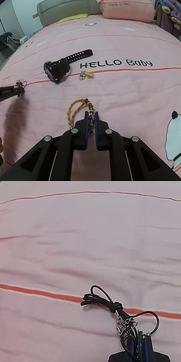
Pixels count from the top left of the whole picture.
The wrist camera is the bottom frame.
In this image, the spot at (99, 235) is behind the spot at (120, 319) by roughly 3.2 inches.
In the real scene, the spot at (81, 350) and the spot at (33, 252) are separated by 5.6 inches, point to point.
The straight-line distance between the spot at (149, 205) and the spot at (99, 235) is 4.5 inches.
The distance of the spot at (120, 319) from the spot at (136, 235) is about 4.7 inches.
